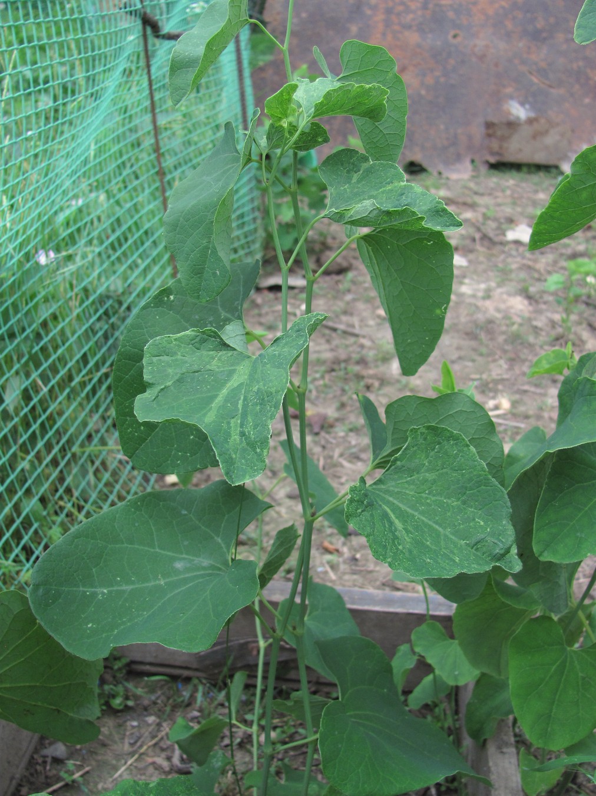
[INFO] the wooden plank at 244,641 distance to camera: 74 cm
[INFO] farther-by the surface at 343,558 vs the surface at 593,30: 39 cm
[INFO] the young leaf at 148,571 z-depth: 53 cm
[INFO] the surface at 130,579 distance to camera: 52 cm
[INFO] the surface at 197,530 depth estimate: 55 cm
